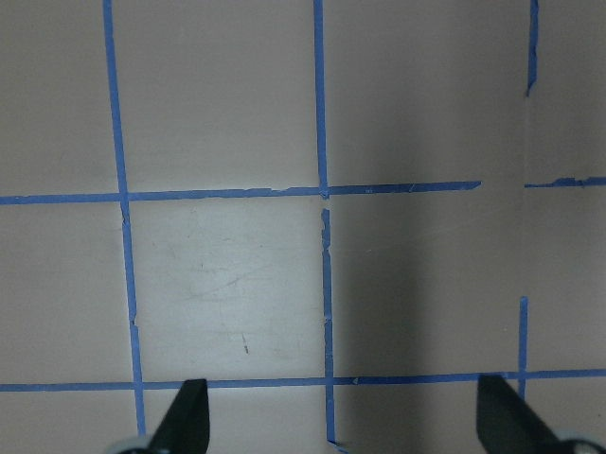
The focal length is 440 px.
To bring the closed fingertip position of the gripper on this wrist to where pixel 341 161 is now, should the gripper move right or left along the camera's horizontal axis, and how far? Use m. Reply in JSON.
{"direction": "right", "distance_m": 0.030}

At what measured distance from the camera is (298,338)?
1.793 feet

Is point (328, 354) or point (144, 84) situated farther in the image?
point (328, 354)

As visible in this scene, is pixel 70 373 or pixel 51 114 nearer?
pixel 51 114

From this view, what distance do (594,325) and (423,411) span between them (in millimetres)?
237

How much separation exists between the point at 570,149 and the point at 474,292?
0.202 metres

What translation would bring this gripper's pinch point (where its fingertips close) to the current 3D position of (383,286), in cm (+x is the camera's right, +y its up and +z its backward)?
(8.4, -1.3, -37.7)

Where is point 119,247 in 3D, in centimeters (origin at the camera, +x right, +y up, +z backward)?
(-22.5, -2.3, -53.3)

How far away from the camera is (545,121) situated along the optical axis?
51.1 cm

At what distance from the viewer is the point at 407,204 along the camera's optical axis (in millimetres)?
524

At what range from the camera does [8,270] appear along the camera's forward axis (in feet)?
1.763

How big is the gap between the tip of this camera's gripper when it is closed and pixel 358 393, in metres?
0.426

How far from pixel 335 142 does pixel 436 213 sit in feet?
0.485

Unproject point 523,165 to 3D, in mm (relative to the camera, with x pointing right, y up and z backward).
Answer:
(257, 74, -518)

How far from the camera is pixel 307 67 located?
505mm

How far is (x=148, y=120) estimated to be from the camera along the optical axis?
1.685 feet

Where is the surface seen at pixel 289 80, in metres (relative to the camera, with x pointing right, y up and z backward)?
(-0.019, 0.171, -0.507)

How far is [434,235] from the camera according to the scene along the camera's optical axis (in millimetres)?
529

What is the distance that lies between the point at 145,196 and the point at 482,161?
1.319ft

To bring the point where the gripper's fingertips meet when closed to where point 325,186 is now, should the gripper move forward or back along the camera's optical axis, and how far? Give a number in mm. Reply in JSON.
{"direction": "forward", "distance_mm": 362}

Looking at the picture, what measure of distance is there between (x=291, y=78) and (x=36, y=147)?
1.022 feet

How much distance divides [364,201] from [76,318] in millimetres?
383

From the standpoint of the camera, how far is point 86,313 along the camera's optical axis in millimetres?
544

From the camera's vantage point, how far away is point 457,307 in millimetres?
540
